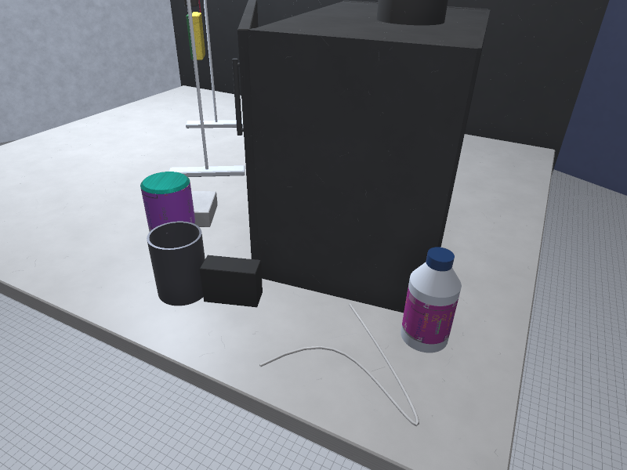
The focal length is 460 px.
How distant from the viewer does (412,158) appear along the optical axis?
0.510 m

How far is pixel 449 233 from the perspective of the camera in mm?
801

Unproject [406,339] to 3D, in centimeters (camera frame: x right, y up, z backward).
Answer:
(11.7, -13.1, -57.3)

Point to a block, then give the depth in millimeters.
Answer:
(204, 207), 800 millimeters

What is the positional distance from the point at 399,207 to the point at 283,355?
226 millimetres

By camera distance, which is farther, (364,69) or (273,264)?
(273,264)

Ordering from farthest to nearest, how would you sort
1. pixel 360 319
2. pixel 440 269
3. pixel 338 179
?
pixel 360 319 > pixel 338 179 > pixel 440 269

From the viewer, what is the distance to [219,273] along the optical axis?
60.3 cm

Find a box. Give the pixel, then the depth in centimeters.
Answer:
(231,280), 60.6 centimeters

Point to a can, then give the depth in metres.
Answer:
[167,199], 0.683 metres

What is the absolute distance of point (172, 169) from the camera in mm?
974

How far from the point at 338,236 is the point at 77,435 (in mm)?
1240

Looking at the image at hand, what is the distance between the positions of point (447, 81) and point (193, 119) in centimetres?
97.4

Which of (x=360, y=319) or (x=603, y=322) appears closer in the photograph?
(x=360, y=319)

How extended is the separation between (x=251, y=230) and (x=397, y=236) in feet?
0.679

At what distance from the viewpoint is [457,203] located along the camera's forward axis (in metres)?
0.899

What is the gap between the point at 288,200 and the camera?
1.950ft

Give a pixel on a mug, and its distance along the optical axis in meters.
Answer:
[177, 262], 0.588 meters

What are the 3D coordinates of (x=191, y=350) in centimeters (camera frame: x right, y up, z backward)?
(-14.9, -14.1, -55.8)

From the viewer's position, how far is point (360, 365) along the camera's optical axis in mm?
540

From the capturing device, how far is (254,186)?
60.9cm
